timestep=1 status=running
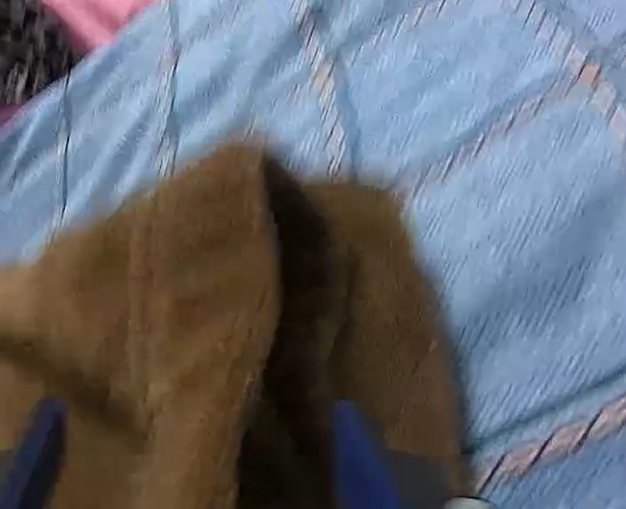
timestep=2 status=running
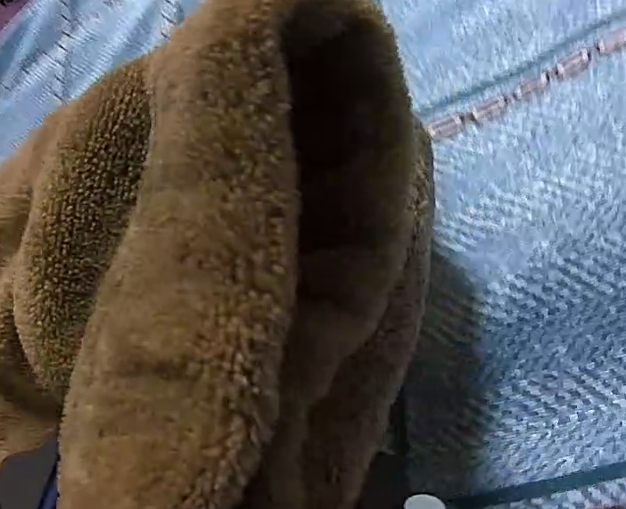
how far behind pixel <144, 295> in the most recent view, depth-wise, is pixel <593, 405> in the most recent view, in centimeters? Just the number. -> 4.8
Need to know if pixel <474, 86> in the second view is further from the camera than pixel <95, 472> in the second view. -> yes
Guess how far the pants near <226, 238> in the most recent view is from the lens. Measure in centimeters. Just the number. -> 7.0
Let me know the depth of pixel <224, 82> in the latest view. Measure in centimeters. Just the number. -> 7.0
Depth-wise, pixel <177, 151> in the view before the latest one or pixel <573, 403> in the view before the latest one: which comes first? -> pixel <573, 403> in the view before the latest one
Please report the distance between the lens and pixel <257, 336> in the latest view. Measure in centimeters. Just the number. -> 6.8
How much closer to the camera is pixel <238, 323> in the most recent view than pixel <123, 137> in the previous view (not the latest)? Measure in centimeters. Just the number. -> 35.7
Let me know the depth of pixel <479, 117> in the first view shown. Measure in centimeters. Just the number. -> 24.8
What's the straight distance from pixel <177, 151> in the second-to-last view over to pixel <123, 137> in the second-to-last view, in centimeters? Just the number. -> 7.5
